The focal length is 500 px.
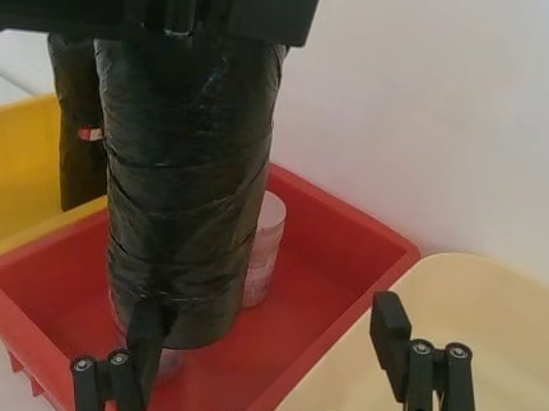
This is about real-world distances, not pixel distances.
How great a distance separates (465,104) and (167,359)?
24.7 cm

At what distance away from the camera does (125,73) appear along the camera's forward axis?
0.381ft

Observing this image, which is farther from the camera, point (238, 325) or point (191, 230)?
point (238, 325)

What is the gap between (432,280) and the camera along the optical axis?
359 mm

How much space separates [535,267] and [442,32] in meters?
0.17

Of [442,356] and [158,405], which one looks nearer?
[442,356]

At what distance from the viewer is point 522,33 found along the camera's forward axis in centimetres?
29.0

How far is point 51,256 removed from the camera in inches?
12.03

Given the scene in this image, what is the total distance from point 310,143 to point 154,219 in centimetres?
28.8

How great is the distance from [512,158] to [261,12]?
9.89 inches

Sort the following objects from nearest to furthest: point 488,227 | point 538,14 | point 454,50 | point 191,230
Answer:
point 191,230, point 538,14, point 454,50, point 488,227

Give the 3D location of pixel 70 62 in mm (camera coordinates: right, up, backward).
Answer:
(-142, 99, -339)

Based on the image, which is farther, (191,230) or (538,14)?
(538,14)

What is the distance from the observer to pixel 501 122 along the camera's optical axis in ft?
1.04

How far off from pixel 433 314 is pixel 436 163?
0.374 feet

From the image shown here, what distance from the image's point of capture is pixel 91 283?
34.5 cm

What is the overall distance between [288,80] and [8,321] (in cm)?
26.9

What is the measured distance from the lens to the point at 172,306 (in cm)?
16.7

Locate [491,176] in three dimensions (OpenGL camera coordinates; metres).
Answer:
(0.142, 0.019, -0.336)

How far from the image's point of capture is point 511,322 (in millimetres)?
357

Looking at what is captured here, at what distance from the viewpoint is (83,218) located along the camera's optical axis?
32.5 cm

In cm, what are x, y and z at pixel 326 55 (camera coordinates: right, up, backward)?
(3.9, 11.2, -37.6)

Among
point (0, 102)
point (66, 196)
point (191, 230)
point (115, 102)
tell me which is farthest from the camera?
point (0, 102)
